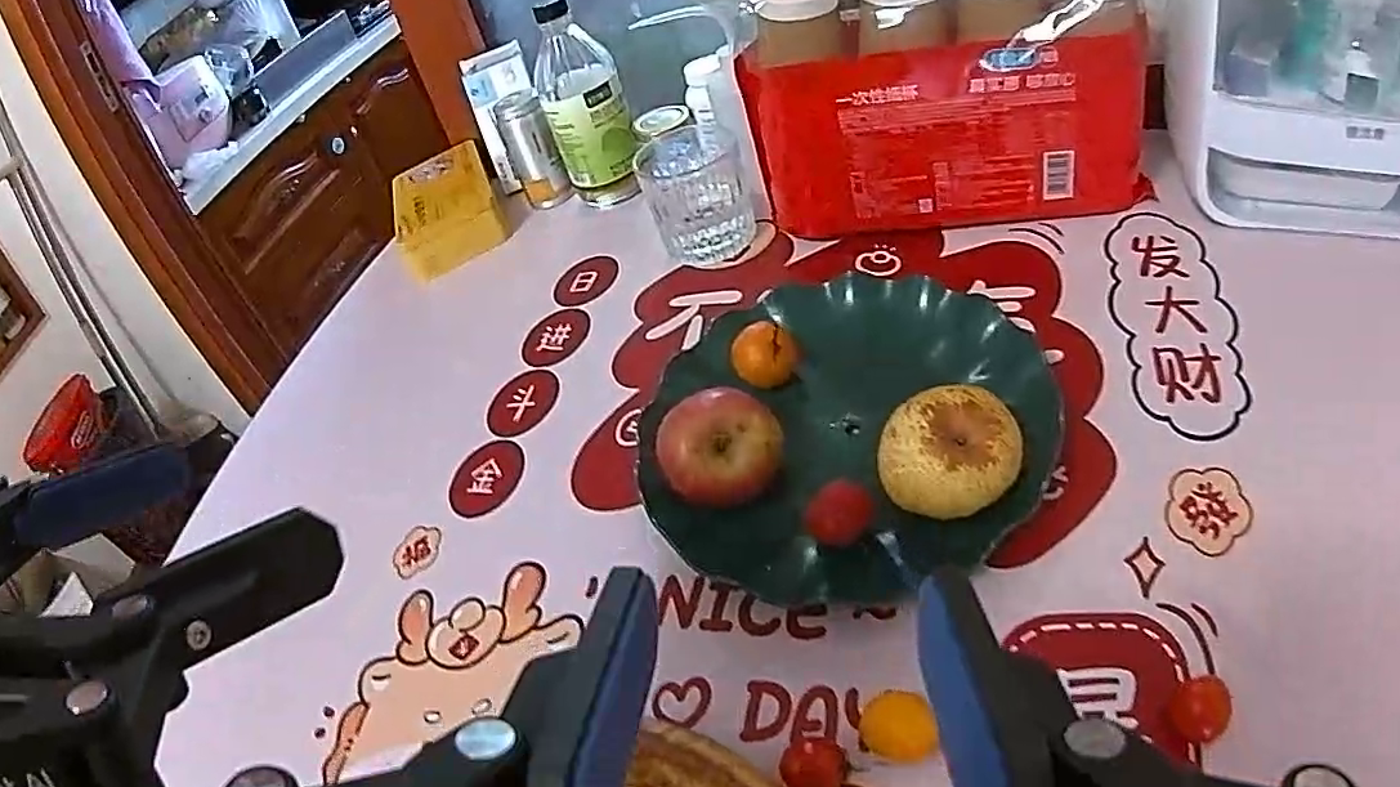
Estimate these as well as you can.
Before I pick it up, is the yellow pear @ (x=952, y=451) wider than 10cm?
no
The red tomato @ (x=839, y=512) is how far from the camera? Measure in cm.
38.5cm
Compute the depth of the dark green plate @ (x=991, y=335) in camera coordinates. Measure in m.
0.465m
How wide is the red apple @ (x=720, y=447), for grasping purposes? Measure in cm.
6.7cm
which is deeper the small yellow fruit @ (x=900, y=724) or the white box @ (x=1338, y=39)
the white box
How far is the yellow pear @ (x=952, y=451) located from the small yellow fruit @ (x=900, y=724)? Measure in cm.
13.0cm
